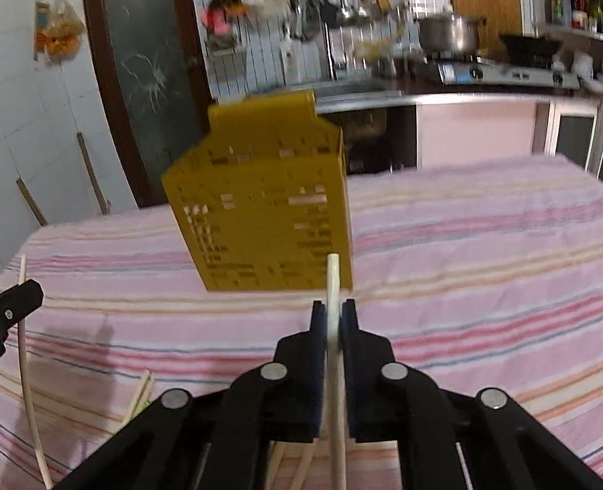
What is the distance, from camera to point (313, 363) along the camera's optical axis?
80mm

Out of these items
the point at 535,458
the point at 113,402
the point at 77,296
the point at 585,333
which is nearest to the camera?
the point at 535,458

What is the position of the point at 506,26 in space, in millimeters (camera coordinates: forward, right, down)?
(1110, 1028, -1112)

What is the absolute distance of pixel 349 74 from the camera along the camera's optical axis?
1293 mm

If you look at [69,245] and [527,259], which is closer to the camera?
[527,259]

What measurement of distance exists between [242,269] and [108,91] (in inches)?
65.71

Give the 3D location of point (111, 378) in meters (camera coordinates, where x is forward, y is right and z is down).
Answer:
(0.240, -0.176, 0.124)

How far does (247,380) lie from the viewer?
0.07 m

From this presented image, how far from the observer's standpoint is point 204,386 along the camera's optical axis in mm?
229

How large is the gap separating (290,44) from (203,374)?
1378 mm

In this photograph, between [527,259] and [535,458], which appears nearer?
[535,458]

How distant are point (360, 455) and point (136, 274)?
1.028 feet

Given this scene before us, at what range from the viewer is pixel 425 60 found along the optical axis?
101.2 centimetres

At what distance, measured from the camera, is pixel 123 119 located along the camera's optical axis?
1460 mm

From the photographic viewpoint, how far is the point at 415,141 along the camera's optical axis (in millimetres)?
998

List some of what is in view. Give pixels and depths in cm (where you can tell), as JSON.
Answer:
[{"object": "woven cotton-like tablecloth", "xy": [513, 258], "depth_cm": 26.9}, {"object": "frosted glass door panel", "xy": [141, 58]}, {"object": "yellow perforated utensil holder", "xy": [262, 216], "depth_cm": 26.0}, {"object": "shiny metal pot", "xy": [447, 33], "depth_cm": 89.3}, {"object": "table", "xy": [539, 247], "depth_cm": 27.2}]

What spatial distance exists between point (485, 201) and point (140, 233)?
47.3 cm

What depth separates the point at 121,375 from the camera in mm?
244
